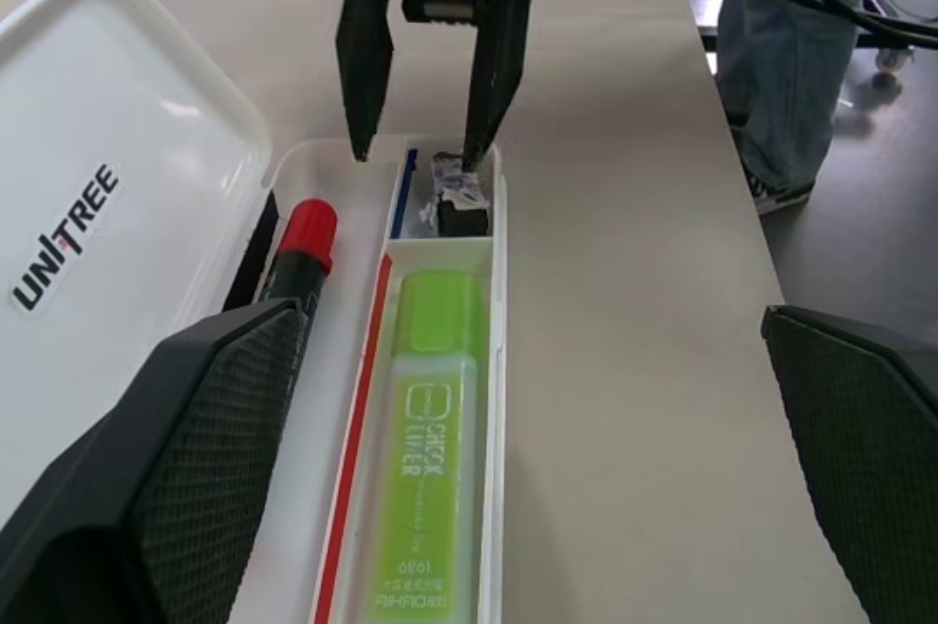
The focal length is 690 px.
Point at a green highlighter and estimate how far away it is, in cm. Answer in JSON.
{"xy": [415, 614], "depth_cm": 15.4}
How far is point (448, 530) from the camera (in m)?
0.166
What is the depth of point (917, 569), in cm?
6.8
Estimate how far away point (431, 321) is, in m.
0.207
